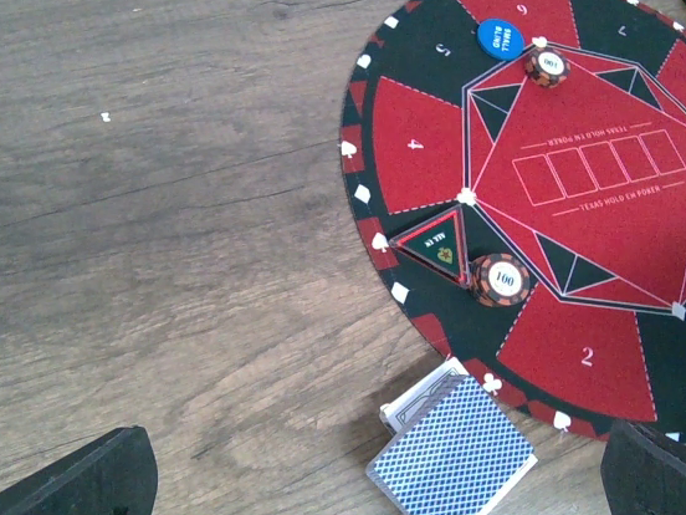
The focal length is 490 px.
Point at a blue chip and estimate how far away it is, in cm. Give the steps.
Position in the image: (500, 39)
Edge pixels: (483, 22), (517, 56)
Span in pixels = √((517 - 483)² + (56 - 22)²) = 48 px
Actual span ≈ 4.8 cm
Distance from the camera = focal length · actual span / span in pixels = 490 · 4.8 / 48 = 49.0 cm
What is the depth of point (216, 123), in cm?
38.1
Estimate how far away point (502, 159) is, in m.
0.43
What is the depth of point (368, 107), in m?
0.41
